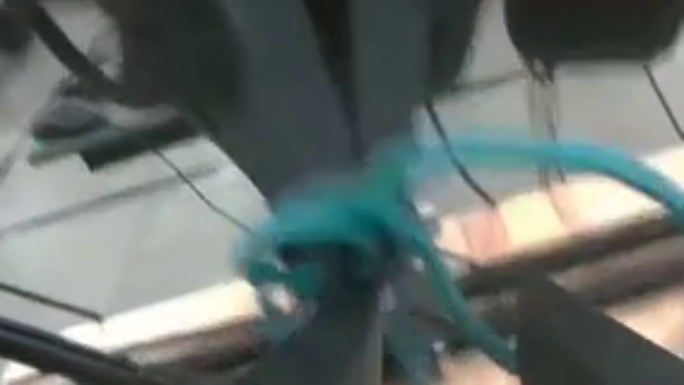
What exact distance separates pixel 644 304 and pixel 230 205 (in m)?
2.267

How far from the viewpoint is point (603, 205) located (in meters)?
0.671

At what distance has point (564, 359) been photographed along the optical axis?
8.6cm

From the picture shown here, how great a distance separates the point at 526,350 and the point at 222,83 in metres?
0.066

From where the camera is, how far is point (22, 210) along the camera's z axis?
329.4cm

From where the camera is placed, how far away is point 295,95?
0.375 feet

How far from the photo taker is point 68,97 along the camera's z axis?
1109 millimetres

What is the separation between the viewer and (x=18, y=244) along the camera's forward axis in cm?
301.2

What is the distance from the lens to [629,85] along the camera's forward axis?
2.662m

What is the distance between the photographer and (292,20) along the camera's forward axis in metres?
0.121

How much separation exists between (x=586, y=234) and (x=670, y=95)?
2138mm

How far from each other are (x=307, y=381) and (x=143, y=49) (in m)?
0.093

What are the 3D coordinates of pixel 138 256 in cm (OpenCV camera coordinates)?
(-67.8, 21.2, 265.5)

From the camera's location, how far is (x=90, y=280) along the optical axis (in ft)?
8.566

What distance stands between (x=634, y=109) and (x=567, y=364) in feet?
8.566

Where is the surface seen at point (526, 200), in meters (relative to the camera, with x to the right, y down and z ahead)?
(0.171, 0.007, 0.718)

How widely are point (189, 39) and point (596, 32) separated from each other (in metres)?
0.096

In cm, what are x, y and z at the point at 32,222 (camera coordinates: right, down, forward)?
(-122.0, 11.7, 314.6)
